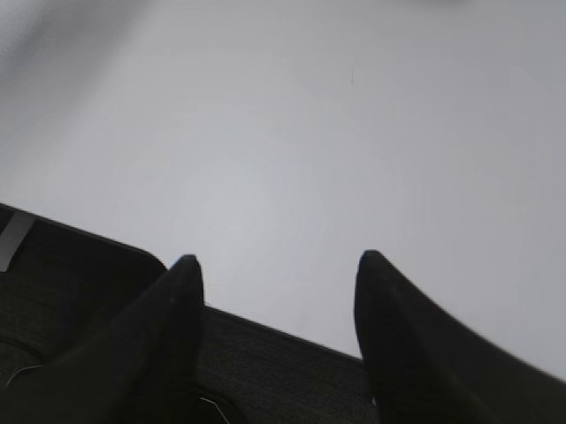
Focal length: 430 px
Determine whether point (x=164, y=177) is positioned farther from the camera than point (x=468, y=393). Write 1 for yes and 0 for no.
1
Tell me how far into the scene point (x=121, y=400) sits, measured from the camera. Answer in mm. A rough figure will do. Tell me briefly.
From the viewpoint of this photo, point (x=121, y=400) is 63 mm away.
How far does the camera sit from point (x=345, y=190), in mm? A rough figure will do. Tell me briefly.
Along the camera's viewing axis, point (x=345, y=190) is 352 mm out.
Depth to point (x=542, y=349), please. Answer in mm. A rough figure will do. Tell me briefly.
Point (x=542, y=349) has a depth from the camera of 296 mm.
Does point (x=233, y=230) fall at a range of less than 600 mm from the camera? Write 1 for yes and 0 for no.
1
Can you tell how far point (x=165, y=136) is from the camera, in mm? A rough figure will do. Tell me briefly.
The depth of point (x=165, y=136) is 380 mm.
